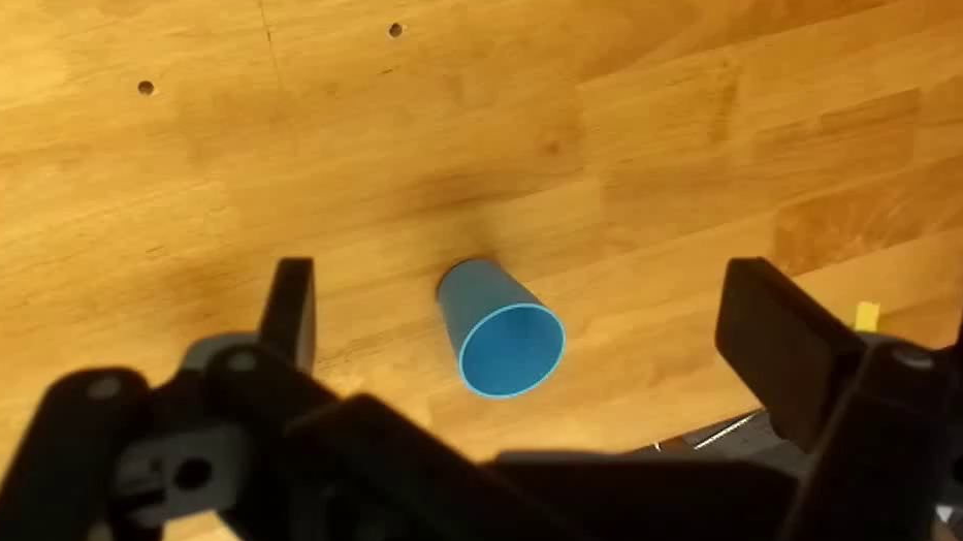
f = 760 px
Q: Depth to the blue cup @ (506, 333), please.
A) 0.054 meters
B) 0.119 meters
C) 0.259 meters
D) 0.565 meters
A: D
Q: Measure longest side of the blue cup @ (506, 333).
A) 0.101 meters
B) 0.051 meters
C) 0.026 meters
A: A
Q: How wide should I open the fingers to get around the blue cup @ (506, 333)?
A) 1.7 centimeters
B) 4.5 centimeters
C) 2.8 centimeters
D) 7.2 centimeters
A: D
